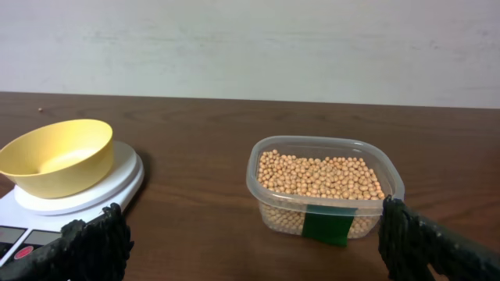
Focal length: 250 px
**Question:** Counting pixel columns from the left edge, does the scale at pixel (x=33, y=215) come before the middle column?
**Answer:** yes

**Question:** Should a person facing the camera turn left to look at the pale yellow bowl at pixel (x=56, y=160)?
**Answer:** no

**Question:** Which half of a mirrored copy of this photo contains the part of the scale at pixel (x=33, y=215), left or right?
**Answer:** right

